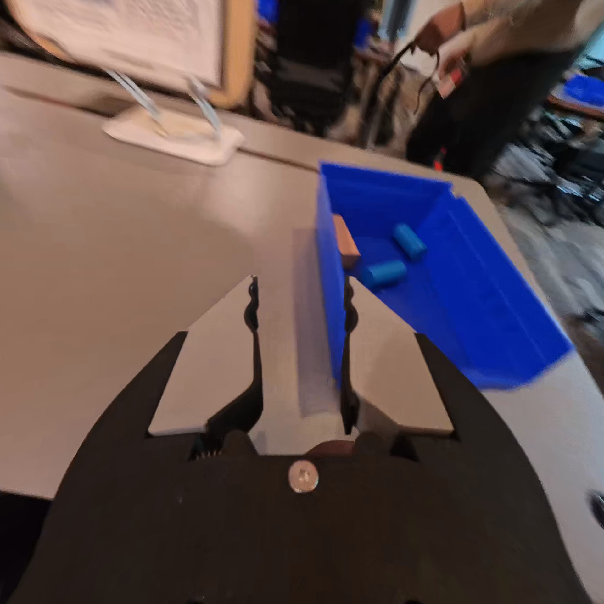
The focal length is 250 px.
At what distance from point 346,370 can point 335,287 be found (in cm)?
18.8

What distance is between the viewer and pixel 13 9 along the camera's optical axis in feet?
1.17

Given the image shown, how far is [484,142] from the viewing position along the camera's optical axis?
44.09 inches

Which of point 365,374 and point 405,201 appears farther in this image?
point 405,201

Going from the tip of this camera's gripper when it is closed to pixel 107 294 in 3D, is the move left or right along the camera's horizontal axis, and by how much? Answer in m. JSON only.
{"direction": "left", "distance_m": 0.224}

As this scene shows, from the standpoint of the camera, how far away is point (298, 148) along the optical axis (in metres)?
0.59

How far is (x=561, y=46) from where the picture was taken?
85.9 cm

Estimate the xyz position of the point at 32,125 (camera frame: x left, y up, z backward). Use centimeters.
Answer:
(48.6, 31.8, -45.8)

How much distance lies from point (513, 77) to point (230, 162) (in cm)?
118.5

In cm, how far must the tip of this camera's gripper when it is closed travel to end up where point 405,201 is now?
33.8

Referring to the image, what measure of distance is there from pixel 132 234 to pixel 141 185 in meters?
0.12

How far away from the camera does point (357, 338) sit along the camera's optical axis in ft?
0.29

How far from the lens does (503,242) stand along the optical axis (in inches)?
20.29

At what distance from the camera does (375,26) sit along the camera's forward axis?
227.5 centimetres

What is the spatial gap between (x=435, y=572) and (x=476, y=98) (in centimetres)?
151.2

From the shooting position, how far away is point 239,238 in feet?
1.27

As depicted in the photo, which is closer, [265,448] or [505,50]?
[265,448]

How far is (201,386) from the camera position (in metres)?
0.07

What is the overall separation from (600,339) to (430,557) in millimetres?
2296

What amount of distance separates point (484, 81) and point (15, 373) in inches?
61.53

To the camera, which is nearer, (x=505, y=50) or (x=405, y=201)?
(x=405, y=201)

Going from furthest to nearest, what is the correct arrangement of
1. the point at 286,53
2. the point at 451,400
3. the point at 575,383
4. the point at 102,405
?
1. the point at 286,53
2. the point at 575,383
3. the point at 102,405
4. the point at 451,400

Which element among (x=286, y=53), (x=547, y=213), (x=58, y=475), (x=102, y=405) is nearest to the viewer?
(x=58, y=475)

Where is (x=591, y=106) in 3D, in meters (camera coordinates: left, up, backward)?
(-2.042, 1.378, -1.789)

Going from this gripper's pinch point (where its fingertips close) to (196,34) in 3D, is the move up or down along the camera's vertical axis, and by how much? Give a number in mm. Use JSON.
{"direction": "up", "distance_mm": 353}

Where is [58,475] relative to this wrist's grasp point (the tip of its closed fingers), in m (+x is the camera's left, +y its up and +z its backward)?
(0.189, -0.149, -0.044)

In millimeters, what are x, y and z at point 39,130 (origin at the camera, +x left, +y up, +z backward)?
(469, 305, -452)
